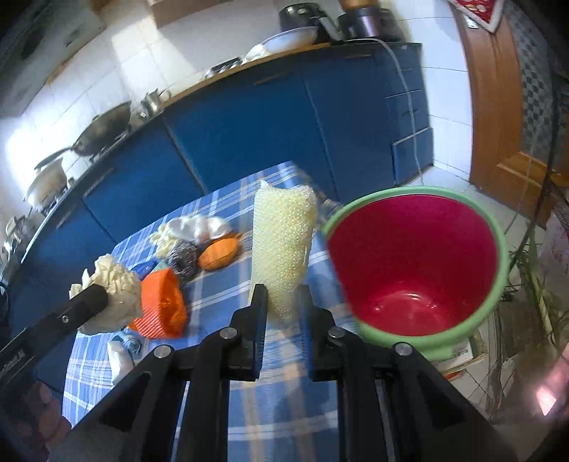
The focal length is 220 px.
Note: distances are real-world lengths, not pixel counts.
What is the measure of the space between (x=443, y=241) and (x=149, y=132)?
0.765 meters

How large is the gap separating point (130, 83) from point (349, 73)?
1031 mm

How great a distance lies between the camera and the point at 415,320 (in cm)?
35.0

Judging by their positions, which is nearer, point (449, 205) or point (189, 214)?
point (449, 205)

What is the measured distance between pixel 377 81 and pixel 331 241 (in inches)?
33.71

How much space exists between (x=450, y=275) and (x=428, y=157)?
1.116m

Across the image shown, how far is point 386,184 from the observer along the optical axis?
3.374 ft

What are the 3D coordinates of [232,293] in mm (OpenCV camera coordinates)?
(-56, 65, 234)

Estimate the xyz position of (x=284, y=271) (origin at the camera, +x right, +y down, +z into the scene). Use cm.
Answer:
(0.1, 1.9, 11.2)

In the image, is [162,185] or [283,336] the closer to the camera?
[283,336]

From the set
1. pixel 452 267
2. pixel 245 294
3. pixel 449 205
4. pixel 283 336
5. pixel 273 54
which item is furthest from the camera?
pixel 273 54

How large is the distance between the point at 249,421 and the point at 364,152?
984 mm

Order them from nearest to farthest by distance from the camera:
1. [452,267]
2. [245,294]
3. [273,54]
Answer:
1. [245,294]
2. [452,267]
3. [273,54]

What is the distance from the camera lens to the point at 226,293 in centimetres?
23.7

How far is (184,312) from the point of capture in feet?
0.735

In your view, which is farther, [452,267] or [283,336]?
[452,267]

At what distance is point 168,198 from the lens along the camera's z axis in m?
0.641

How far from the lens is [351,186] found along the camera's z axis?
93.5 cm

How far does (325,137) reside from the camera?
758 millimetres

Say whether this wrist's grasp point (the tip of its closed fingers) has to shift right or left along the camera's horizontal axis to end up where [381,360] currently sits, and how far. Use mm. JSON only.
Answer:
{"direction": "right", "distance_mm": 35}

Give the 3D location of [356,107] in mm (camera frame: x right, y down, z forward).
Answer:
(302, -518, 735)

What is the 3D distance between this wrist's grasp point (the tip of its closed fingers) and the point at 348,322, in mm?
72

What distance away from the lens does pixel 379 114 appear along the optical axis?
0.791 metres

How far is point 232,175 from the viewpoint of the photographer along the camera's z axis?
695mm

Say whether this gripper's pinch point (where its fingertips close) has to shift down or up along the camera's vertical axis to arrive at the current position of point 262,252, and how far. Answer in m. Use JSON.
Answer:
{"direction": "up", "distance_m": 0.027}

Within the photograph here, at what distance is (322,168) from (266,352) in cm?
77.0

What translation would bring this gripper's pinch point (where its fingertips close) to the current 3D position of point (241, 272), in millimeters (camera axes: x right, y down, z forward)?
(-49, 8, 124)
